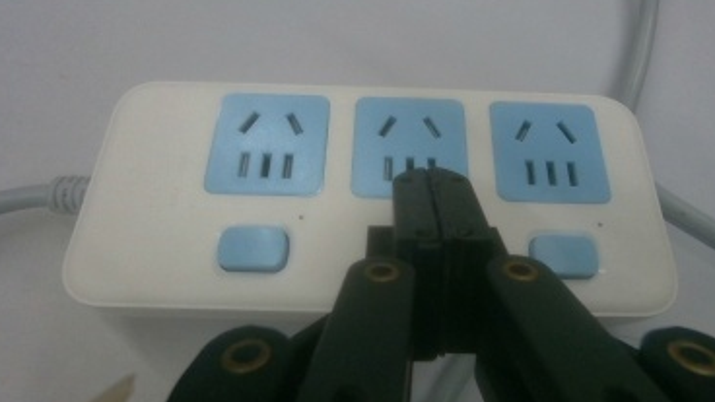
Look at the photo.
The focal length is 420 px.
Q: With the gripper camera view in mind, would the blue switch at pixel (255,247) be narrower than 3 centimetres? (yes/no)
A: Yes
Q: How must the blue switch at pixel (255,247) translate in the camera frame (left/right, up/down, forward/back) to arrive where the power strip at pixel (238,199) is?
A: Left: 0.7 centimetres, then up: 1.2 centimetres, then forward: 0.7 centimetres
